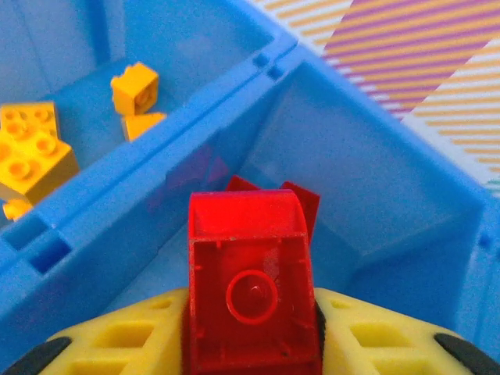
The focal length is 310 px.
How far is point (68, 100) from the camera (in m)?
0.24
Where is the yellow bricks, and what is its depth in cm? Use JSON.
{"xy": [31, 160], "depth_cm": 14.6}
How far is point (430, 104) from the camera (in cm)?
23.6
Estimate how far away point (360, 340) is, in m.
0.07
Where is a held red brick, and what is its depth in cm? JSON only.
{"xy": [250, 258], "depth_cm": 8.3}
